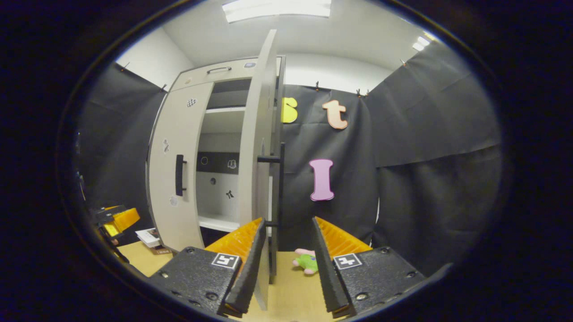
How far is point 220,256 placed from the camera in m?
0.06

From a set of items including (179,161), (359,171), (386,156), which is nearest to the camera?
(179,161)

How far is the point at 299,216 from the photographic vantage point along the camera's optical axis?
946 millimetres

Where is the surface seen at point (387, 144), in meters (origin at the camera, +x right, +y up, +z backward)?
(0.670, 0.151, -0.781)

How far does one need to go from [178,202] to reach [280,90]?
554 millimetres

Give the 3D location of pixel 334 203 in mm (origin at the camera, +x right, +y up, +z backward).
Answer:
(335, -313, -949)

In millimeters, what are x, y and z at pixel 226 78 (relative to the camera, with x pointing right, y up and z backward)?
(-234, 378, -420)

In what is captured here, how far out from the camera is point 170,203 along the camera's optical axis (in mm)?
375

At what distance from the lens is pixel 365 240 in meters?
0.90

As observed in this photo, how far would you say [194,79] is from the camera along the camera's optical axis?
418 millimetres

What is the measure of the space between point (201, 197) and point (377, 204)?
1.17 meters

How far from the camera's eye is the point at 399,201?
2.302ft

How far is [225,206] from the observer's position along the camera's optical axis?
626mm

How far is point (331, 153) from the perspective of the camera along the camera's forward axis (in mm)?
967

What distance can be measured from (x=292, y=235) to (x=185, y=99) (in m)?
1.13

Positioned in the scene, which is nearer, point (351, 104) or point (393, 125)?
point (393, 125)

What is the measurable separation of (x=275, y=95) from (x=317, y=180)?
69.1 centimetres

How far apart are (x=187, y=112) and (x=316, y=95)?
95.4 centimetres

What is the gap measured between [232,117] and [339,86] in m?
1.03

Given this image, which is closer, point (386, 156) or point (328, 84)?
point (386, 156)

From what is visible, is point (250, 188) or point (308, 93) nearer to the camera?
point (250, 188)

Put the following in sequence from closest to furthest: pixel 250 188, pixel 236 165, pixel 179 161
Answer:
pixel 250 188 < pixel 179 161 < pixel 236 165

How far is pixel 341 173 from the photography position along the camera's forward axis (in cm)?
96.0
